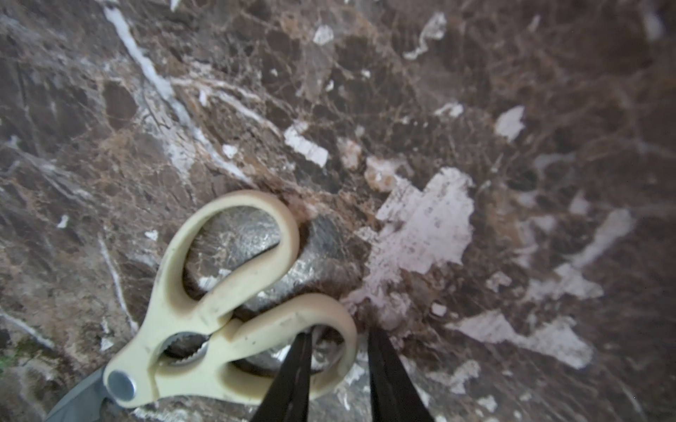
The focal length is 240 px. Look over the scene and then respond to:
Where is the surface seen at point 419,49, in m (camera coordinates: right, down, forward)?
(0.028, -0.049, 0.077)

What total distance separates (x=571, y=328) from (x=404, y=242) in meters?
0.065

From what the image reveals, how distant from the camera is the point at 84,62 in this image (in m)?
0.097

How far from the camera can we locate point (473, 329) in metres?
0.090

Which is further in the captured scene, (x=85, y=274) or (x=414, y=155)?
(x=85, y=274)

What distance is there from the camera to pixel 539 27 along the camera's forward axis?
0.071 meters

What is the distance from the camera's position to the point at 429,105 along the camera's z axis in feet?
0.261

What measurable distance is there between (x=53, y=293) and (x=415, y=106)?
190 mm

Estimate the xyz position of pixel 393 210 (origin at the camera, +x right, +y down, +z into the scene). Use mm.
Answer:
(21, 0, 87)

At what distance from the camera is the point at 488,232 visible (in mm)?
84

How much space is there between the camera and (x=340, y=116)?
8.5 cm

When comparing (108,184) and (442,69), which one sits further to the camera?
(108,184)

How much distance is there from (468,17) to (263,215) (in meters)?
0.094

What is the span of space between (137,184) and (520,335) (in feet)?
0.539

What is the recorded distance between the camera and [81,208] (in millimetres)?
109

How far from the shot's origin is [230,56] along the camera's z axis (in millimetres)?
87

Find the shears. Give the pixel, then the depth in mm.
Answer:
(219,321), 100 mm
